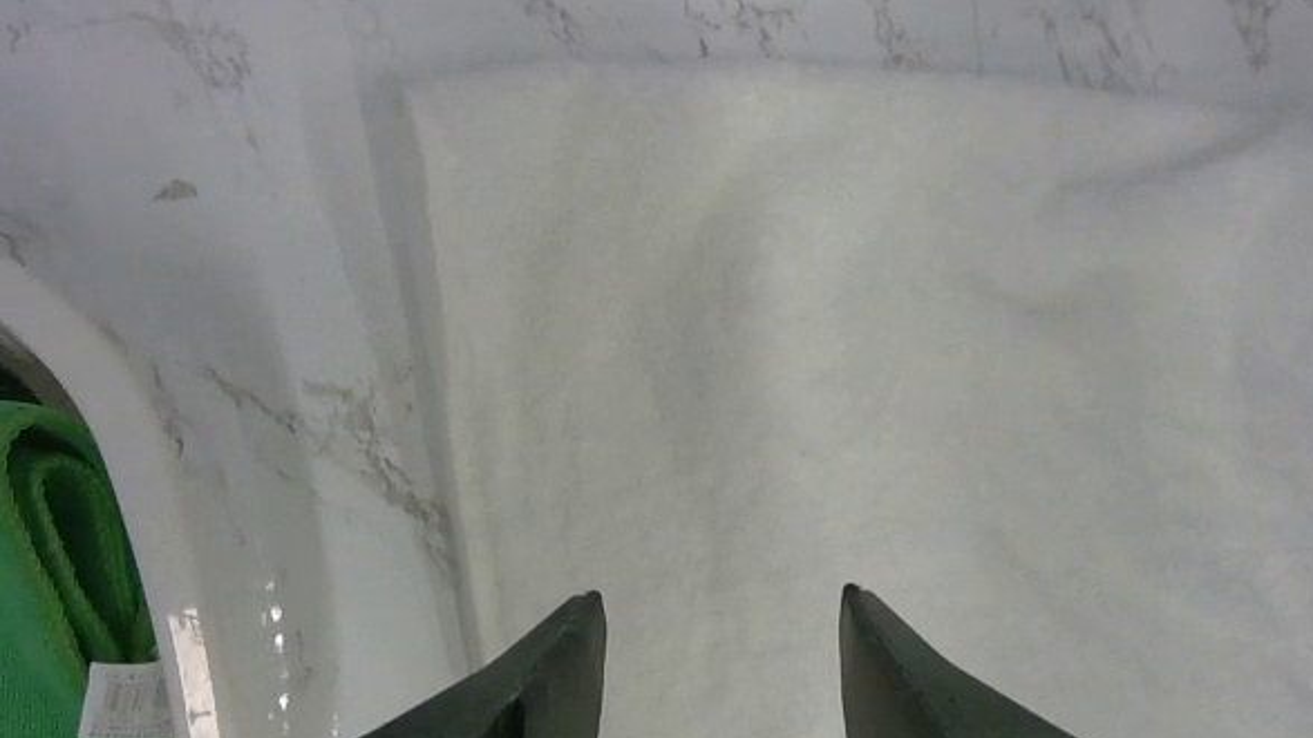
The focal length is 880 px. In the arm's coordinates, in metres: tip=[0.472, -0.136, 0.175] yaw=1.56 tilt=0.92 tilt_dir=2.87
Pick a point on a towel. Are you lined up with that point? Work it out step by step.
Towel: at (72, 595)
Going straight down, the gripper lands at: (576, 555)
Offset right in the picture ≈ -0.127 m
Offset up in the picture ≈ -0.002 m
Picture right, in the arm's axes = (cos(yaw), sin(yaw)) = (cos(1.56), sin(1.56)) = (0.011, 1.000)
Picture up, in the arm's axes = (-sin(yaw), cos(yaw)) = (-1.000, 0.011)
Move = offset right × picture right + offset up × picture up = -0.127 × (0.011, 1.000) + (-0.002) × (-1.000, 0.011) = (0.001, -0.127) m
New position = tip + move = (0.472, -0.136) + (0.001, -0.127) = (0.473, -0.263) m
Length of the move = √(0.001² + (-0.127)²) = 0.127 m
Lined up (within 0.02 m)? 0.127 ≥ 0.02, so no
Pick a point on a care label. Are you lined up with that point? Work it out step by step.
Care label: at (126, 703)
Going straight down, the gripper lands at: (576, 555)
Offset right in the picture ≈ -0.117 m
Offset up in the picture ≈ -0.028 m
Picture right, in the arm's axes = (cos(yaw), sin(yaw)) = (cos(1.56), sin(1.56)) = (0.011, 1.000)
Picture up, in the arm's axes = (-sin(yaw), cos(yaw)) = (-1.000, 0.011)
Move = offset right × picture right + offset up × picture up = -0.117 × (0.011, 1.000) + (-0.028) × (-1.000, 0.011) = (0.027, -0.117) m
New position = tip + move = (0.472, -0.136) + (0.027, -0.117) = (0.499, -0.253) m
Length of the move = √(0.027² + (-0.117)²) = 0.120 m
Lined up (within 0.02 m)? 0.120 ≥ 0.02, so no
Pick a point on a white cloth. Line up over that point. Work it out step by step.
White cloth: at (976, 349)
Going straight down, the gripper lands at: (576, 555)
Offset right in the picture ≈ 0.160 m
Offset up in the picture ≈ 0.078 m
Picture right, in the arm's axes = (cos(yaw), sin(yaw)) = (cos(1.56), sin(1.56)) = (0.011, 1.000)
Picture up, in the arm's axes = (-sin(yaw), cos(yaw)) = (-1.000, 0.011)
Move = offset right × picture right + offset up × picture up = 0.160 × (0.011, 1.000) + 0.078 × (-1.000, 0.011) = (-0.076, 0.161) m
New position = tip + move = (0.472, -0.136) + (-0.076, 0.161) = (0.396, 0.025) m
Length of the move = √((-0.076)² + 0.161²) = 0.178 m
Lined up already (within 0.02 m)? 0.178 ≥ 0.02, so no
